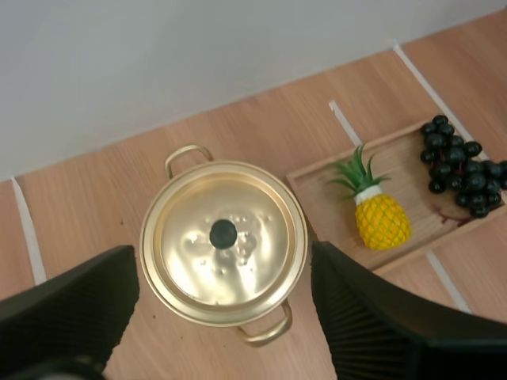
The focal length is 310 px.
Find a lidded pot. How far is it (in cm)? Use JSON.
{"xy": [223, 242], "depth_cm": 30.7}
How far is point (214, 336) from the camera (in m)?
0.348
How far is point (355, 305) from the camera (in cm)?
7.8
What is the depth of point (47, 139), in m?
0.373
